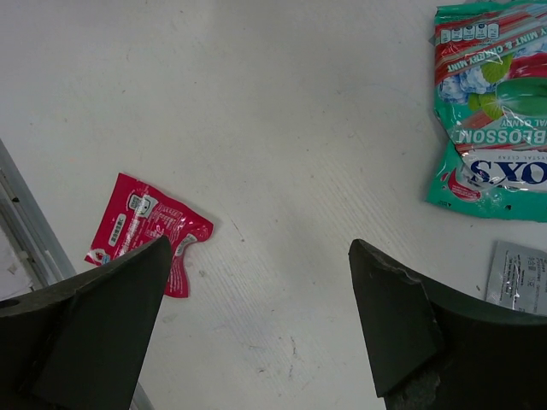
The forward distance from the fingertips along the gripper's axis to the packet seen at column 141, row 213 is 4.3 in.
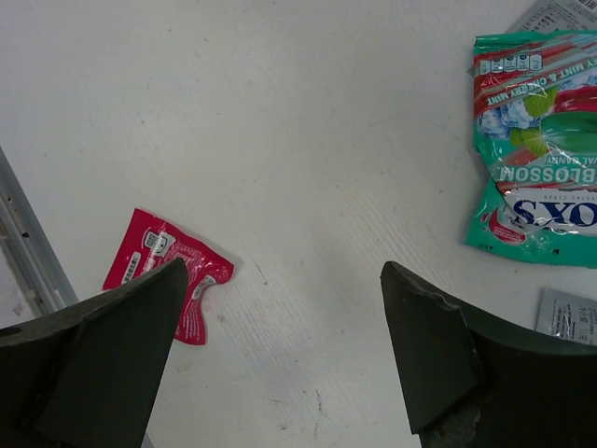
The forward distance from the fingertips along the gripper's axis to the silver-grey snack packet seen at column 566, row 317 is 1.4 in.
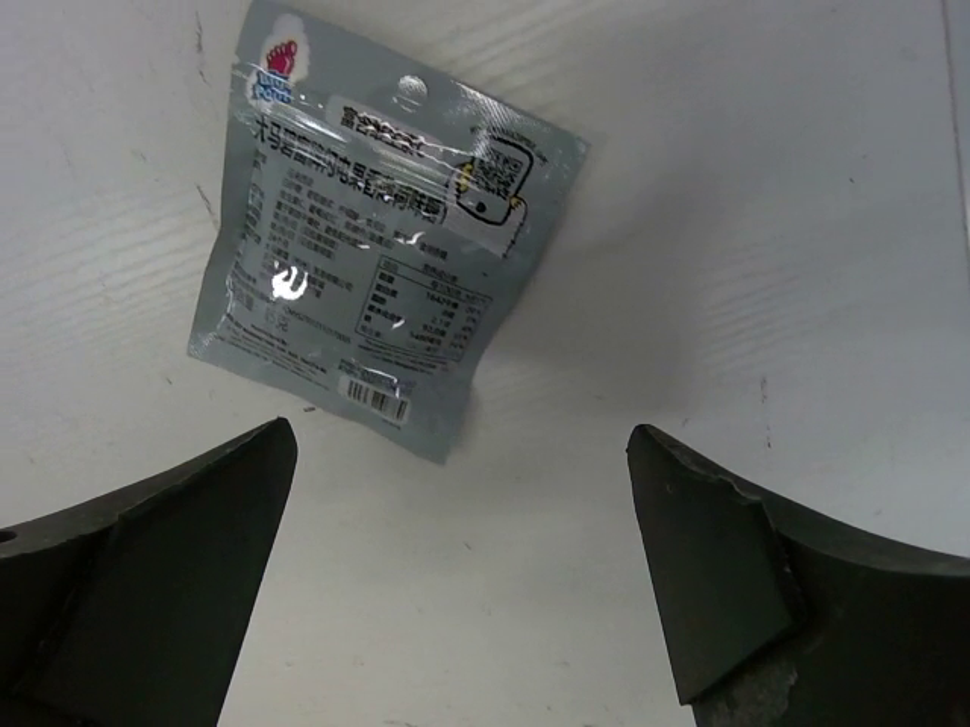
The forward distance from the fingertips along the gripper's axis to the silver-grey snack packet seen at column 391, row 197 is 2.2 in.
